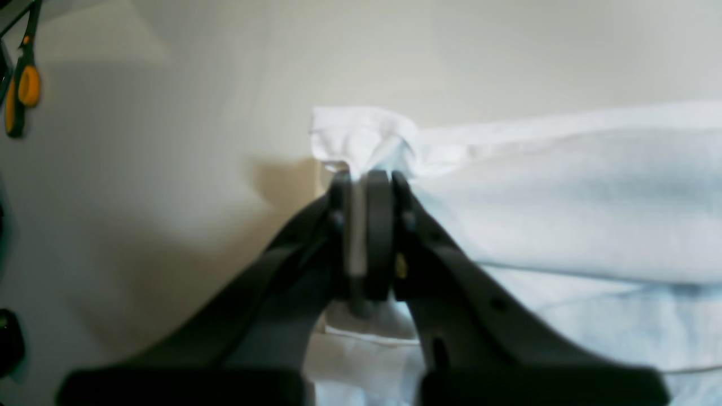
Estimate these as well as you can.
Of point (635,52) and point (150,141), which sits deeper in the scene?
The more distant is point (150,141).
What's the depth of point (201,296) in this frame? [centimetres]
It's about 23.5cm away.
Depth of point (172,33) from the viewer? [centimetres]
Depth: 27.2cm.
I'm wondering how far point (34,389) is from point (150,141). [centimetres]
Estimated: 28.8cm.
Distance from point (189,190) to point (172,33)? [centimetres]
Best guess: 14.7cm.
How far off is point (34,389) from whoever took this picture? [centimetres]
Looks like 30.3cm.
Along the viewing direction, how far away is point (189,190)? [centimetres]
Depth: 25.0cm.
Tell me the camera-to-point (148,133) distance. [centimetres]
Close to 27.1cm.
